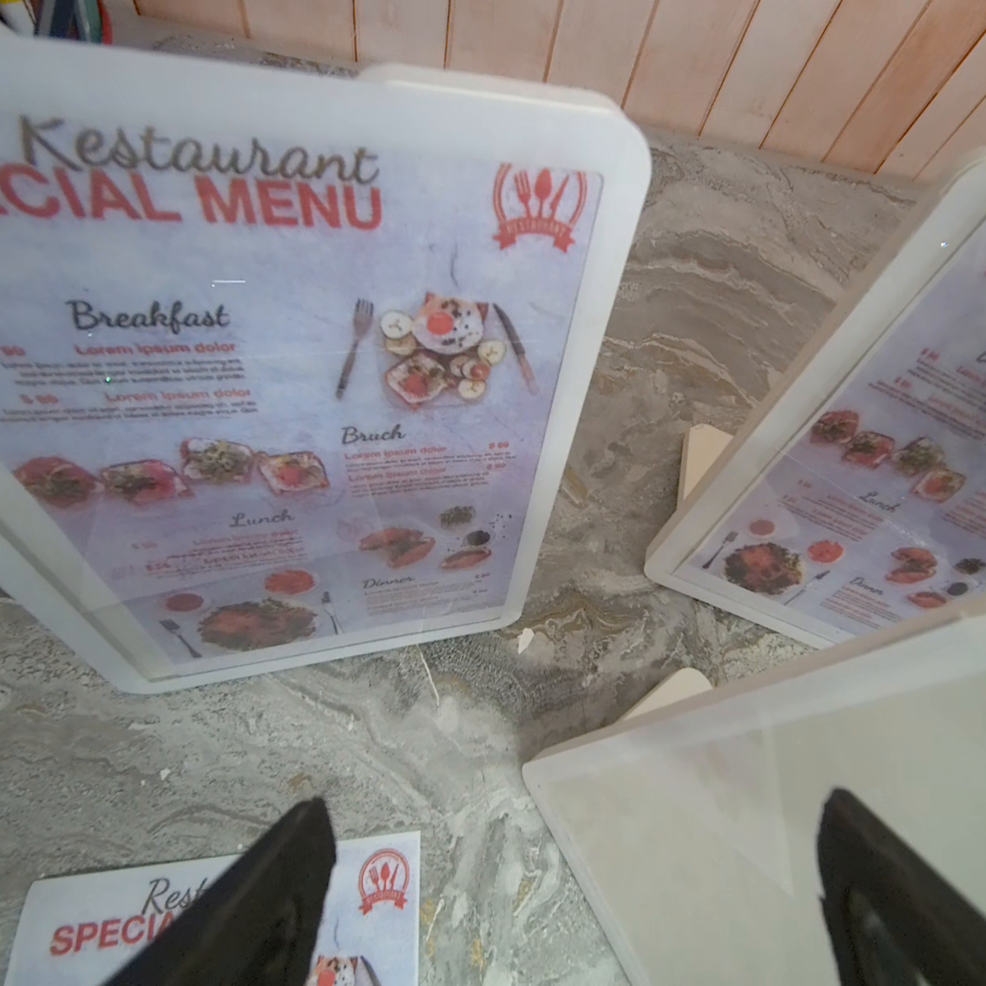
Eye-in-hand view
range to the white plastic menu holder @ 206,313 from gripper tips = 118 millimetres
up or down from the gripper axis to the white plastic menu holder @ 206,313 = up
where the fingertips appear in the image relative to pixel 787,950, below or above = above
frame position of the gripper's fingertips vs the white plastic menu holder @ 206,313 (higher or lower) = lower
